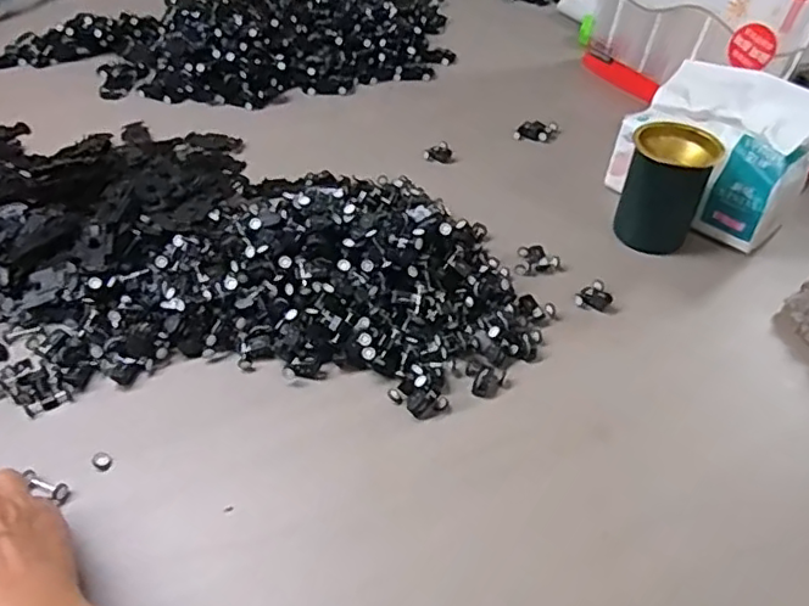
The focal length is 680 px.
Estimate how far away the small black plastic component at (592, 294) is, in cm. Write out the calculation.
Edges: (574, 297), (613, 297)
True size ≈ 3.4 cm
Size in pixels = 613 − 574 = 39 px
Depth = focal length × true size ÷ size in pixels = 680 × 3.4 ÷ 39 = 59.3 cm
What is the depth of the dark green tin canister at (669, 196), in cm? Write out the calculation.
Edges: (691, 125), (633, 249)
True size ≈ 12.9 cm
Size in pixels = √((691 − 633)² + (249 − 125)²) = 137 px
Depth = focal length × true size ÷ size in pixels = 680 × 12.9 ÷ 137 = 64.0 cm
